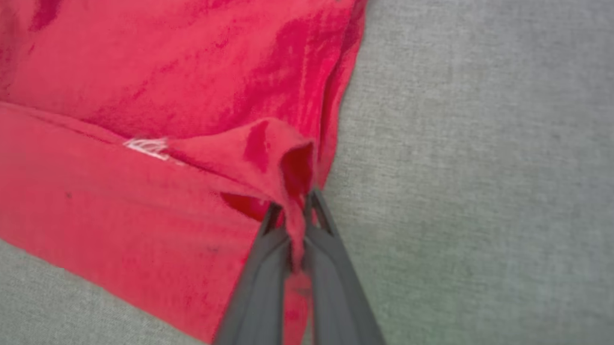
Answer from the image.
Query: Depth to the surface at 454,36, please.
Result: 5.7 inches
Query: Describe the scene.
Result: A dark gripper at the bottom of the view is pinching a fold of red fabric. The fabric is partly folded and lies on a plain grey surface, with a small white mark on it.
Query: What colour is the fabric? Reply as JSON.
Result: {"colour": "red"}
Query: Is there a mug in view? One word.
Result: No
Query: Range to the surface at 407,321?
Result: 4.6 inches
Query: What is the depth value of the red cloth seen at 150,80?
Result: 6.3 inches
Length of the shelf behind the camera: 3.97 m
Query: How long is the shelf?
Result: The shelf is 3.97 m long.
